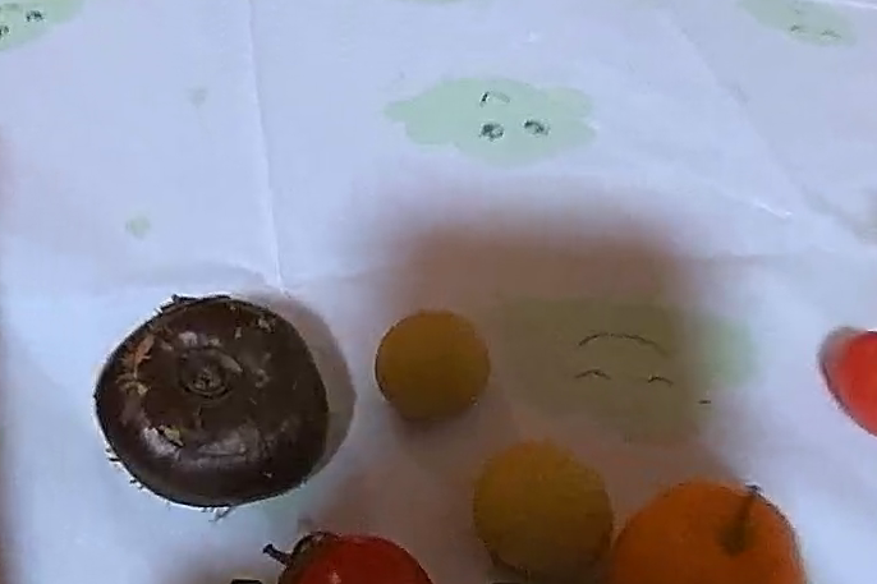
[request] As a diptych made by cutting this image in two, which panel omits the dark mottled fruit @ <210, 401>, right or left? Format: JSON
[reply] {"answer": "right"}
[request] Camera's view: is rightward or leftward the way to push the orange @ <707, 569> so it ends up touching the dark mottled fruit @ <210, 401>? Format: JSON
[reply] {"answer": "leftward"}
